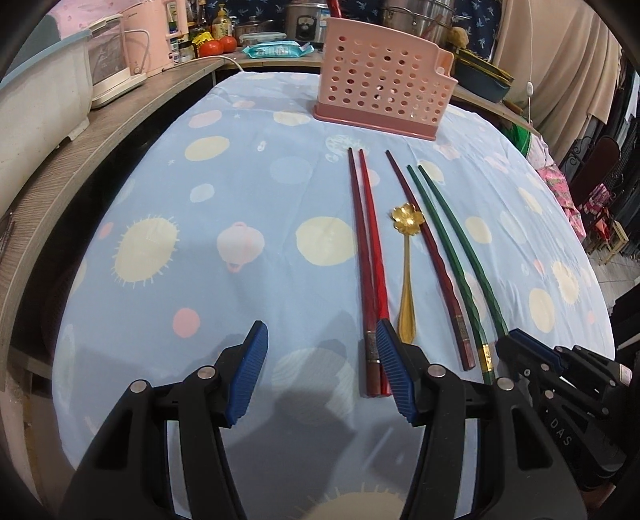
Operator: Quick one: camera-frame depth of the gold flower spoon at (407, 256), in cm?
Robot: 18.2 centimetres.
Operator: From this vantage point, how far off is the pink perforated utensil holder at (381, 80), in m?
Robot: 0.240 metres.
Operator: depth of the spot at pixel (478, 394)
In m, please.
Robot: 0.064 metres.
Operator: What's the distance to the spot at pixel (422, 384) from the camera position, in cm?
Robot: 7.2 centimetres.
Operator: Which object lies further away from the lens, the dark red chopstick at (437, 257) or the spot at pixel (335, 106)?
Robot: The spot at pixel (335, 106).
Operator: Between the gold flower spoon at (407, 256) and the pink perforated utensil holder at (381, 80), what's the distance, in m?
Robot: 0.227 metres.
